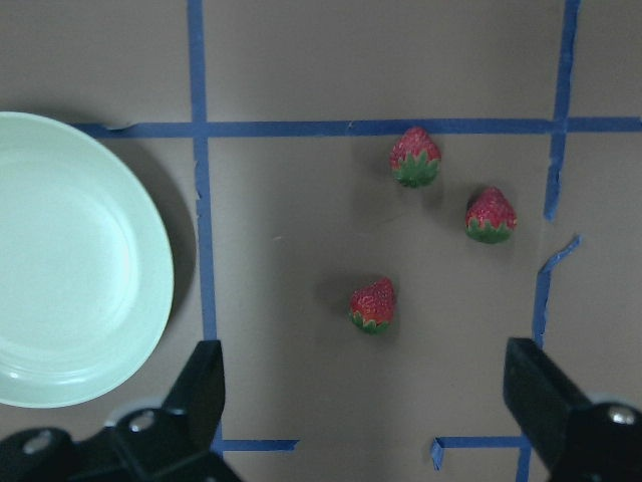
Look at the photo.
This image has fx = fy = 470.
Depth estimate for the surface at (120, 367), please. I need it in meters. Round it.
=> 0.32
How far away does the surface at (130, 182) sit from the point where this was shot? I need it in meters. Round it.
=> 0.29
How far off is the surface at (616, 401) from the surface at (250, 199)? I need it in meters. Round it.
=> 0.31
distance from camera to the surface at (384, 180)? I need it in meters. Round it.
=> 0.31
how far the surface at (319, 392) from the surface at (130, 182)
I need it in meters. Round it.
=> 0.20
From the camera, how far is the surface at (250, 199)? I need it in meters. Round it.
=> 0.31
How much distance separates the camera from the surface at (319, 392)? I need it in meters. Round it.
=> 0.35
